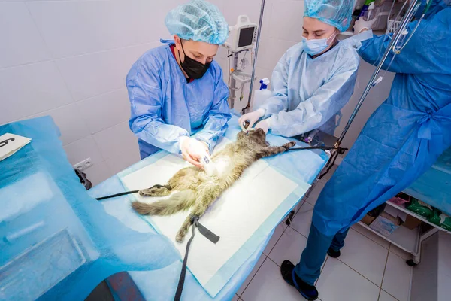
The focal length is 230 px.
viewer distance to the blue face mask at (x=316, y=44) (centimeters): 101.6
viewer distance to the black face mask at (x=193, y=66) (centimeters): 98.4
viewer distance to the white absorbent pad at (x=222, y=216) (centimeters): 80.4
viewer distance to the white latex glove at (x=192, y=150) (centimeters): 93.9
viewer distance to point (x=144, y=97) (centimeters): 95.5
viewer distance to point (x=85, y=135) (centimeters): 143.4
